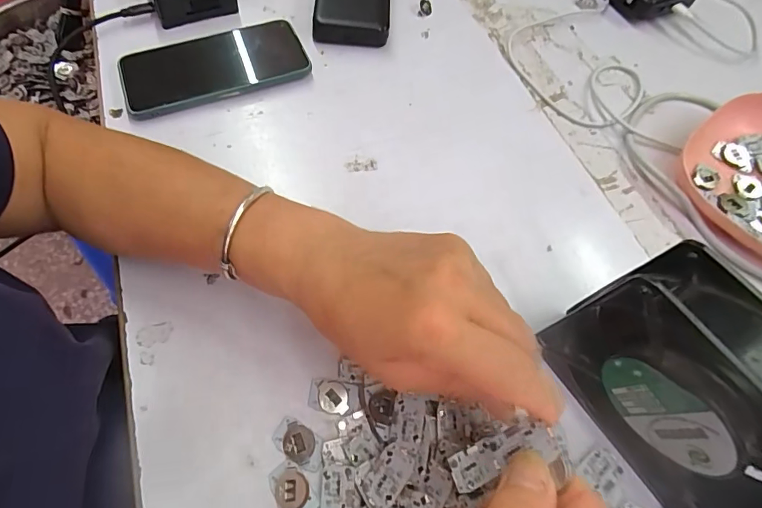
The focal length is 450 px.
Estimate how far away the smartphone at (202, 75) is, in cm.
40.6
